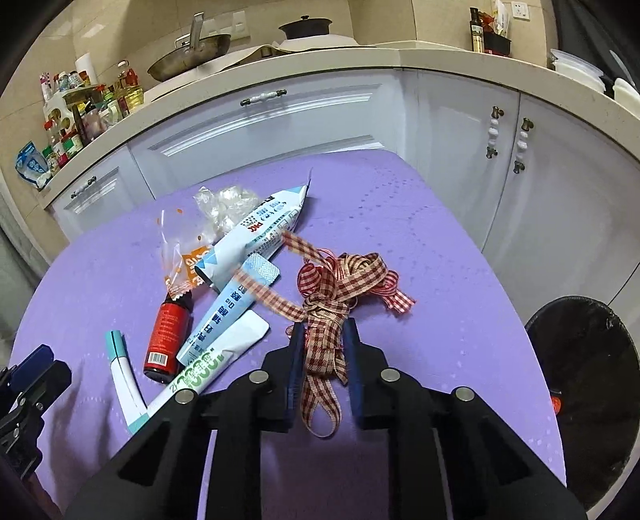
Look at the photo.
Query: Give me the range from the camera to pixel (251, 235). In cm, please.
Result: 16 cm
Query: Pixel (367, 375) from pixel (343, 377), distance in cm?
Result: 4 cm
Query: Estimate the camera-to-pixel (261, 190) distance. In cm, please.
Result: 26 cm
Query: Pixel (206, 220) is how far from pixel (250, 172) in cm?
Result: 15 cm
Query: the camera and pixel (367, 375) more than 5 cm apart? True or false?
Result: True
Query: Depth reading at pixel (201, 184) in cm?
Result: 32 cm
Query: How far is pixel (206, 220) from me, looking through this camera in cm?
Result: 19 cm
